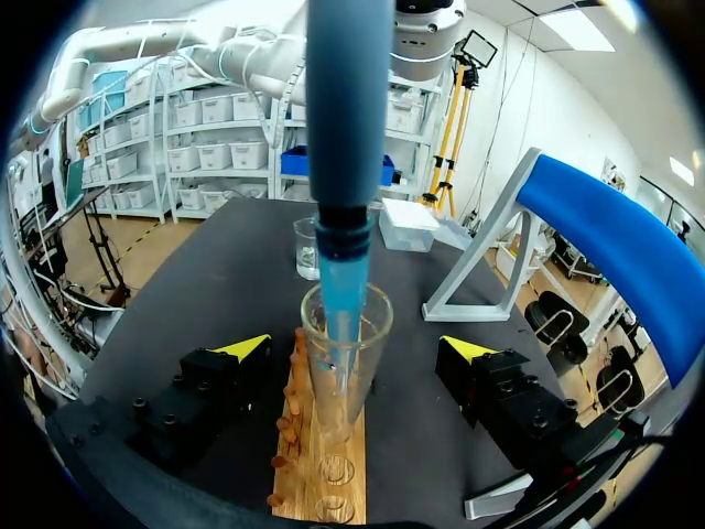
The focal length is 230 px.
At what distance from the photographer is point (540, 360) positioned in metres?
0.262

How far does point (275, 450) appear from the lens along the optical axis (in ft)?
0.499

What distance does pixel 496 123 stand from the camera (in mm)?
1811

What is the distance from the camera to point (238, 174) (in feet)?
5.348

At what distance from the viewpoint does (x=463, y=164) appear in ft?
6.873

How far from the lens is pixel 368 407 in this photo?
20.8 centimetres

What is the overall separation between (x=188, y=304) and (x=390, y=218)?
1.297 ft

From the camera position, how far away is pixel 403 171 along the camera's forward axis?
2.144 metres

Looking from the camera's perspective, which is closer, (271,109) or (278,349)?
(278,349)

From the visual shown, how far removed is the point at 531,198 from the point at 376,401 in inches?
10.82

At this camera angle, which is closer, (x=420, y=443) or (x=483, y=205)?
(x=420, y=443)

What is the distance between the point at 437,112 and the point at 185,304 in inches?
69.95

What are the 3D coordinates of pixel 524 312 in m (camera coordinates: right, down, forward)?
(0.911, 0.298, 0.999)

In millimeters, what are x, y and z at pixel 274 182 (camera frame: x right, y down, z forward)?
(-657, -598, 1703)

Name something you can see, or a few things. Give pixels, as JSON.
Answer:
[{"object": "test tube", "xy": [347, 375]}]

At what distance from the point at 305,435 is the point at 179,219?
8.541 ft

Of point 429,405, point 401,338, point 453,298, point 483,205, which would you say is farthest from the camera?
point 483,205

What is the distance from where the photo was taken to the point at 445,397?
0.222m
